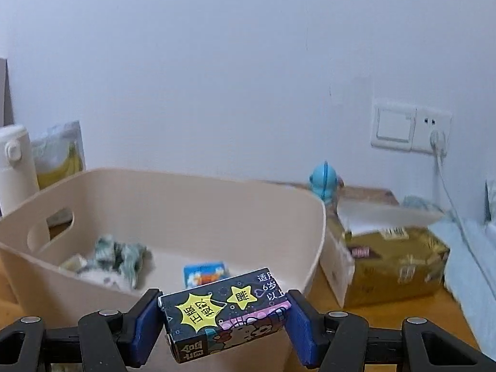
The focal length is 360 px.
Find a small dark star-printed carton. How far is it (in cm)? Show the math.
Position in the image: (223, 314)
Edge pixels: (166, 330), (287, 298)
Apparent size = √((287 − 166)² + (330 − 298)²) = 125 px
Physical size ≈ 4.5 cm
Distance = focal length × physical size / apparent size = 360 × 4.5 / 125 = 13.0 cm
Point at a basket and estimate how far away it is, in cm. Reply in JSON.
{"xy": [250, 225], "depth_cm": 39.5}
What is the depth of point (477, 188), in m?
0.636
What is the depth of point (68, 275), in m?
0.230
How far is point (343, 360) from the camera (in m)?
0.072
